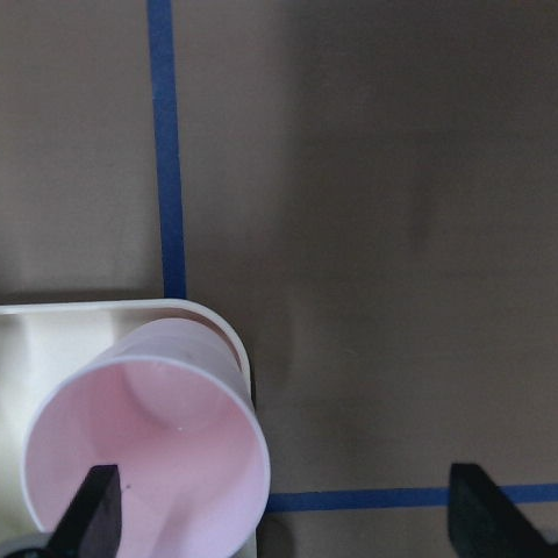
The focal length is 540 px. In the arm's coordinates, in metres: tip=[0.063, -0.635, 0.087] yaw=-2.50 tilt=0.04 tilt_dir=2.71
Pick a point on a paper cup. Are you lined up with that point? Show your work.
Paper cup: at (161, 407)
Where the gripper would land: (272, 376)
Gap right in the picture: about -0.052 m
Gap up in the picture: about -0.013 m
Picture right, in the arm's axes = (cos(yaw), sin(yaw)) = (cos(-2.50), sin(-2.50)) = (-0.801, -0.598)
Picture up, in the arm's axes = (-sin(yaw), cos(yaw)) = (0.598, -0.801)
Move = gap right * picture right + gap up * picture up = -0.052 * (-0.801, -0.598) + (-0.013) * (0.598, -0.801) = (0.034, 0.042) m
Goal = tip + move = (0.063, -0.635) + (0.034, 0.042) = (0.097, -0.593) m
Length of the move = sqrt(0.034^2 + 0.042^2) = 0.054 m
Lined up (within 0.02 m)? 0.054 >= 0.02, so no
